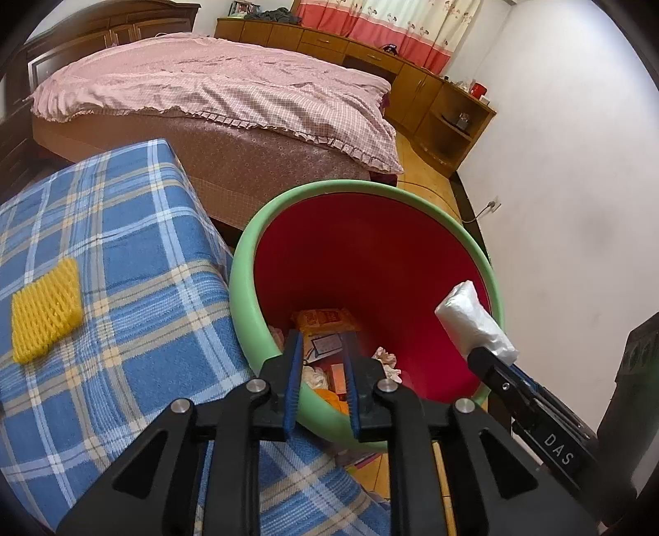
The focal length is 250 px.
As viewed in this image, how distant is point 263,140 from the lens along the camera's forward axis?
20.94 inches

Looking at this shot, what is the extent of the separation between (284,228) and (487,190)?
169.4cm

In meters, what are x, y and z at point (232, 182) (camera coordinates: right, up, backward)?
(-0.247, 0.237, -0.606)

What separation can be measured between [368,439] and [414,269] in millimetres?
260

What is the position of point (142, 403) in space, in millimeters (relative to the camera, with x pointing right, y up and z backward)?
(-105, -74, -101)

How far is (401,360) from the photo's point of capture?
0.33m

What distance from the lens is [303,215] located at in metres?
0.23

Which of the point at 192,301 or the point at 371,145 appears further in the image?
the point at 371,145

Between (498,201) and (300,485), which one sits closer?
(300,485)

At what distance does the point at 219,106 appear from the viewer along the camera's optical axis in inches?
20.15

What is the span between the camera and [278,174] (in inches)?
22.81

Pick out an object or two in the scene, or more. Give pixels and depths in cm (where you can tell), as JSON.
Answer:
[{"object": "bench", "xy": [136, 297], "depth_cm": 13.5}, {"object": "orange packet", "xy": [325, 320], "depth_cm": 38.5}, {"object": "bed", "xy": [231, 95], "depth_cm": 52.7}, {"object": "bin", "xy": [243, 297], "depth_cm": 13.3}, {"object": "yellow foam net", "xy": [45, 316]}]

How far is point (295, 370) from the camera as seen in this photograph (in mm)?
90

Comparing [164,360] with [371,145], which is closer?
[164,360]

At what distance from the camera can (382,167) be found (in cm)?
56.3

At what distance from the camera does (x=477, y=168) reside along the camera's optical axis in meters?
1.58

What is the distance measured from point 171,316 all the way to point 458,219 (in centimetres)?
182.4

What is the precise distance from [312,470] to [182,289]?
0.455 ft
